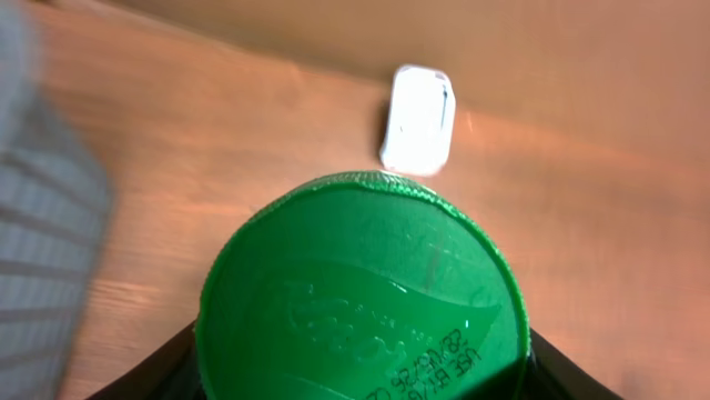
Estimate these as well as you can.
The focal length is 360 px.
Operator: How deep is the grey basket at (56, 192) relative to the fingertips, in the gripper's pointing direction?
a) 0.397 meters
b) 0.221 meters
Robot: b
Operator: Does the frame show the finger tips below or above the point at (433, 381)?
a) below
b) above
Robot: b
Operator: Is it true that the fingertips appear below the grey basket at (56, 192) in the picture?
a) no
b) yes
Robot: b
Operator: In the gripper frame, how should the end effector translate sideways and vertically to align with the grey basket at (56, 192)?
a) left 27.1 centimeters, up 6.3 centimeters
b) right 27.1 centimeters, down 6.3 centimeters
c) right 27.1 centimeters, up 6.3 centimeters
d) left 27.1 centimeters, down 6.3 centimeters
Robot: d
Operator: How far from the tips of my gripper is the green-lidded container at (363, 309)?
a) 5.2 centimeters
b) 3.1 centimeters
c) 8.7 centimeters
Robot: b
